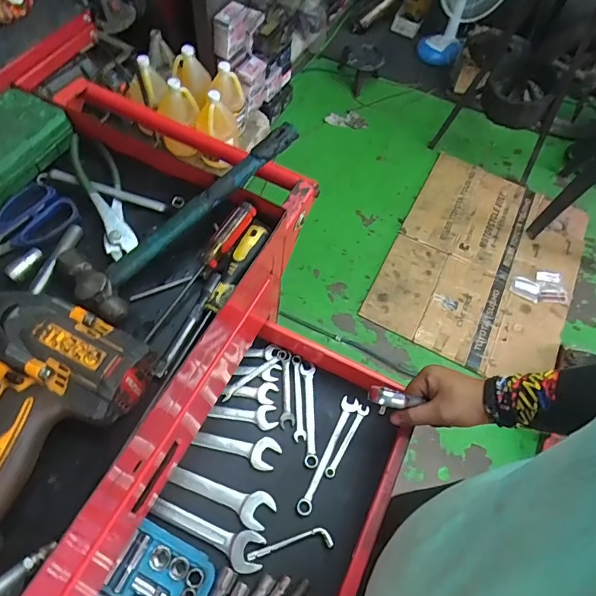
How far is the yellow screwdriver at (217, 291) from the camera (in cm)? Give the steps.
Edge pixels: (265, 227), (154, 370)
Real size across the view: about 18.8 cm
Apparent size = sqrt((265 - 154)^2 + (370 - 227)^2) = 181 px
Focal length: about 430 px
Depth = focal length * real size / apparent size = 430 * 18.8 / 181 = 44.7 cm
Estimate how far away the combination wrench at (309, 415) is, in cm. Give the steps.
Edge pixels: (307, 362), (309, 468)
Real size across the view: about 15.6 cm
Apparent size = sqrt((309 - 307)^2 + (468 - 362)^2) = 106 px
Depth = focal length * real size / apparent size = 430 * 15.6 / 106 = 63.3 cm
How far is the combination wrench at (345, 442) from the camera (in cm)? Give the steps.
Edge pixels: (366, 405), (327, 478)
Real size across the view: about 12.0 cm
Apparent size = sqrt((366 - 327)^2 + (478 - 405)^2) = 83 px
Depth = focal length * real size / apparent size = 430 * 12.0 / 83 = 62.2 cm
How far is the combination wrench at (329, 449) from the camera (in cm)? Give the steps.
Edge pixels: (353, 400), (300, 515)
Real size across the view: about 18.2 cm
Apparent size = sqrt((353 - 300)^2 + (515 - 400)^2) = 127 px
Depth = focal length * real size / apparent size = 430 * 18.2 / 127 = 61.6 cm
